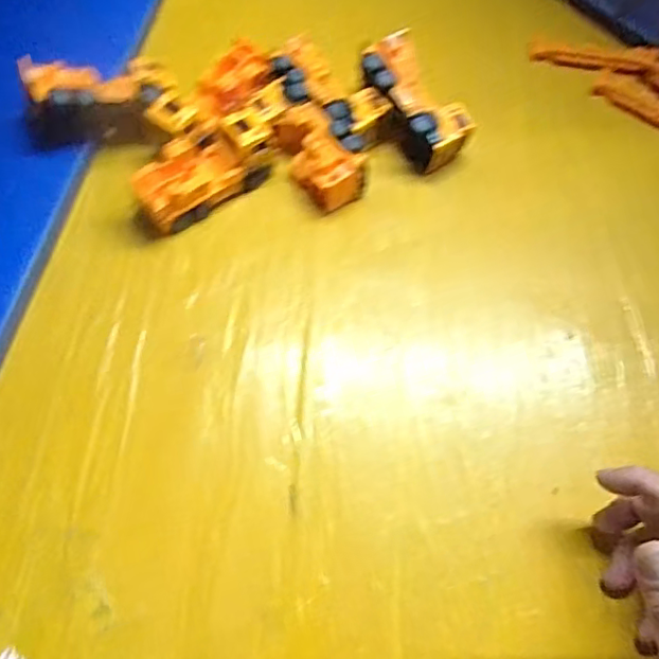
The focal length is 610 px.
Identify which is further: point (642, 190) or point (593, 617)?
point (642, 190)

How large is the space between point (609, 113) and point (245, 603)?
459 mm

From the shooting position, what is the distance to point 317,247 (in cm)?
43.7

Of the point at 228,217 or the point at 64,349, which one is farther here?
the point at 228,217

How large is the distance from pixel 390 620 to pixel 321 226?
261mm

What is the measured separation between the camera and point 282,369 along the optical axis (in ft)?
1.300

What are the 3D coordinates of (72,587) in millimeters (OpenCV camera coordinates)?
(-143, 143, 341)

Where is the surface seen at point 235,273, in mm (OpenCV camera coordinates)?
(-65, -39, 426)

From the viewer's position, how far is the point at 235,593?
343 mm

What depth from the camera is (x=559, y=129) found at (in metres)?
0.497

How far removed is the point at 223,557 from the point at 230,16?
464 millimetres

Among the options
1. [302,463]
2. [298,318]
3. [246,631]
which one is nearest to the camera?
[246,631]

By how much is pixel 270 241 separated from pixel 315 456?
0.156 metres

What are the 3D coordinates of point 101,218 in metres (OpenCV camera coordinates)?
(-0.164, -0.080, 0.442)

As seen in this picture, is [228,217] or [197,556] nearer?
[197,556]

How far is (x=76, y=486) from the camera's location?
1.199 feet

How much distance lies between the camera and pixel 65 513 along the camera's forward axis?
0.359 m

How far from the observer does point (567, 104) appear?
0.510 metres

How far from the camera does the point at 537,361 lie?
40.5cm

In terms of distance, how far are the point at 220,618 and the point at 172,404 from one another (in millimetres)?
128

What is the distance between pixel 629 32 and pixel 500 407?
360mm

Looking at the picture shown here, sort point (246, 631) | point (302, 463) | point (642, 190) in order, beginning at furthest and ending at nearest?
1. point (642, 190)
2. point (302, 463)
3. point (246, 631)

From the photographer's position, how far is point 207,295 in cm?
42.0
